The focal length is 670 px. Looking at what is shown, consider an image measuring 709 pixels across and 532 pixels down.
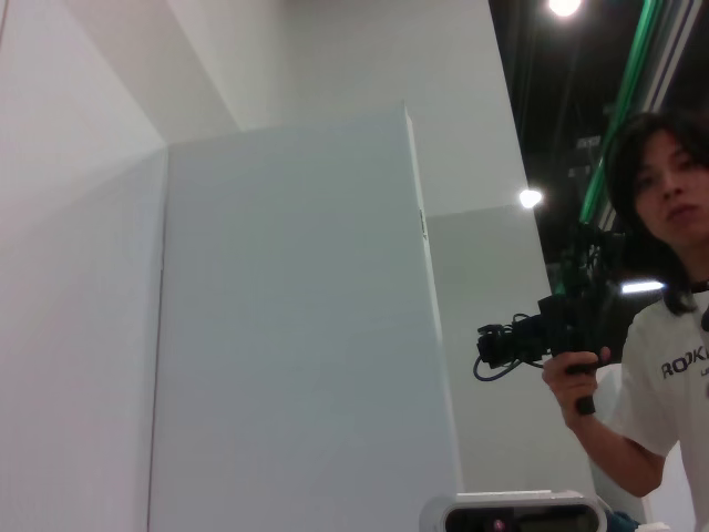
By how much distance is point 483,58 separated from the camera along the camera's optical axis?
2.168 m

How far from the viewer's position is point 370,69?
220.9cm

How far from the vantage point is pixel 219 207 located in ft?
3.077

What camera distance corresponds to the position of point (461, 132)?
2057mm

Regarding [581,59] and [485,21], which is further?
[581,59]

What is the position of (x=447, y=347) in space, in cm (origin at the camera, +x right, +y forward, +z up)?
(26.3, 177.7, -20.6)

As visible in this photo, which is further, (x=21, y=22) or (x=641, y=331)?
(x=641, y=331)

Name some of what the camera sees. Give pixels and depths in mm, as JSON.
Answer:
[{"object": "person", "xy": [660, 334], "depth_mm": 1099}]

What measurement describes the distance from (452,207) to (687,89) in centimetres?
270.3

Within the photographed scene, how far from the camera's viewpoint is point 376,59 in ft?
7.301

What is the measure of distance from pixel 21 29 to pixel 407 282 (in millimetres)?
503

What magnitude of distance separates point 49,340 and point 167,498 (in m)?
0.258

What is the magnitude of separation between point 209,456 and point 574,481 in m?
1.094

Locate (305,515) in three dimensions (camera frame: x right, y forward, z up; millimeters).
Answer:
(-47, 766, -279)

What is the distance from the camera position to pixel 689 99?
157.03 inches

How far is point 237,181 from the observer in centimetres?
95.4

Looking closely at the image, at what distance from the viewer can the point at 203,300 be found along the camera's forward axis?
87.9 cm

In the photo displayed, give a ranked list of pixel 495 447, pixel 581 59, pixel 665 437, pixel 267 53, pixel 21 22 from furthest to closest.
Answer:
1. pixel 581 59
2. pixel 267 53
3. pixel 495 447
4. pixel 665 437
5. pixel 21 22
